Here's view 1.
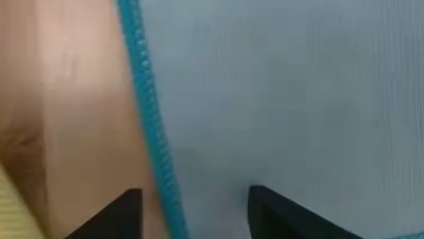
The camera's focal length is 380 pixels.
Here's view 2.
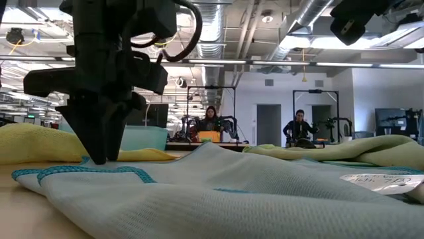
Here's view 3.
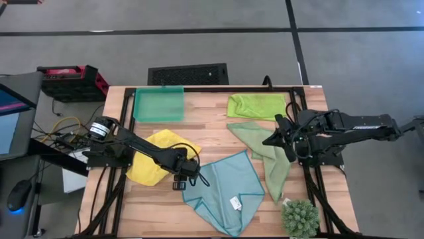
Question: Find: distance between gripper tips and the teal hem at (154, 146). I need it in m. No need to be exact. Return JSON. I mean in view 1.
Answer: {"result_m": 0.02}

